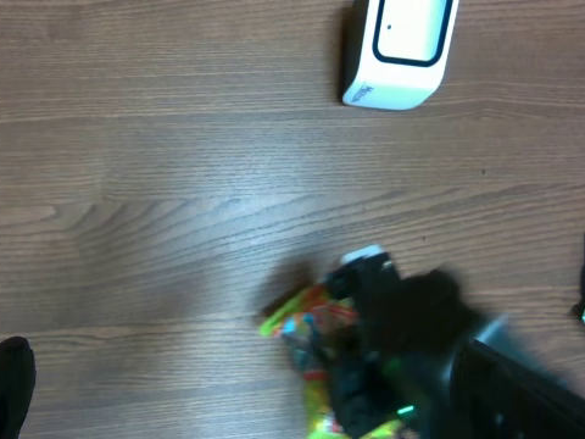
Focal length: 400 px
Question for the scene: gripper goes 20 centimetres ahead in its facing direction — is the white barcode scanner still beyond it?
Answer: Yes
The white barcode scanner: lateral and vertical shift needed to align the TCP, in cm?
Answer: right by 15.4, then up by 7.1
